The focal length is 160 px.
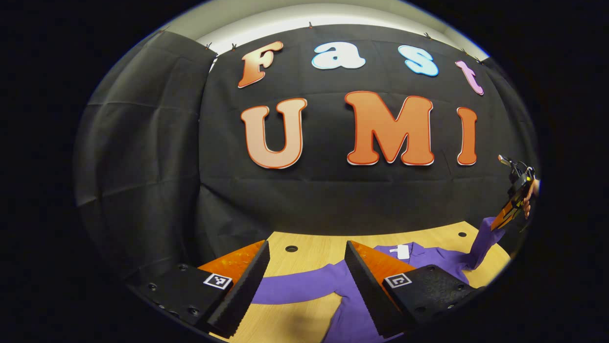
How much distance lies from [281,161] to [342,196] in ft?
1.02

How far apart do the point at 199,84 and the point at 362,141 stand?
3.299ft

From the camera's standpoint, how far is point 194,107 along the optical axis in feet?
2.22

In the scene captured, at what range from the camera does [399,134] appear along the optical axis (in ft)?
1.65

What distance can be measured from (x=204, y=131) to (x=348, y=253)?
928 millimetres

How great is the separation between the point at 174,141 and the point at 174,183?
9.41 inches

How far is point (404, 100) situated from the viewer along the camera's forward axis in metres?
0.47

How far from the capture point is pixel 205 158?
760 mm

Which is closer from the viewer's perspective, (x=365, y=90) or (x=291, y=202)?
(x=365, y=90)

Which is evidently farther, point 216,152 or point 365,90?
point 216,152

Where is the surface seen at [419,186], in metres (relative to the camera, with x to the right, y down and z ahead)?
(0.492, 0.072, 0.534)

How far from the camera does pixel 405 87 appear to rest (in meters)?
0.46

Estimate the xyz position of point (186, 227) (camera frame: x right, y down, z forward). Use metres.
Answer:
(-0.632, 0.333, 0.613)

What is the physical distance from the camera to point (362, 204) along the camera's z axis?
0.63m

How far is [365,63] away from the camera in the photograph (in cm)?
47.8

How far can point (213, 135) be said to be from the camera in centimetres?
72.6

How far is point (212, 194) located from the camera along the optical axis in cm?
79.2

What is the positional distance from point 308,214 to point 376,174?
1.199 ft

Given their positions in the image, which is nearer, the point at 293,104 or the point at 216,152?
the point at 293,104

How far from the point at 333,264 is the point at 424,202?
506mm

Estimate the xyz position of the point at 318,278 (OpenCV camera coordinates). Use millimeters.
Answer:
(49, 414, 416)
